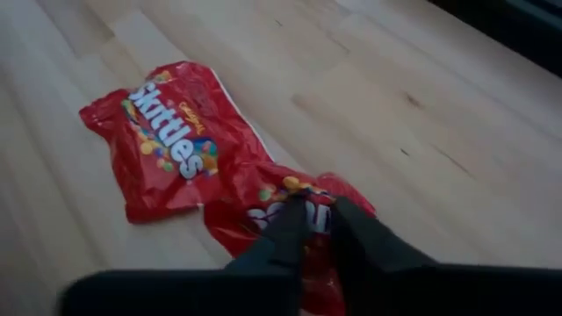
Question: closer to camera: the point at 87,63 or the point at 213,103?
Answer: the point at 213,103

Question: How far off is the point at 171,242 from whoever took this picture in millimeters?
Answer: about 123 millimeters

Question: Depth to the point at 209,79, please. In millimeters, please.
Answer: about 146 millimeters

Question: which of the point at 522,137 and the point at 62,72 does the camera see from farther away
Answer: the point at 62,72

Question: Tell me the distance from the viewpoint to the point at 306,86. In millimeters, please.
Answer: about 150 millimeters

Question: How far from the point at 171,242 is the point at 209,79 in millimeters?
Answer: about 81 millimeters

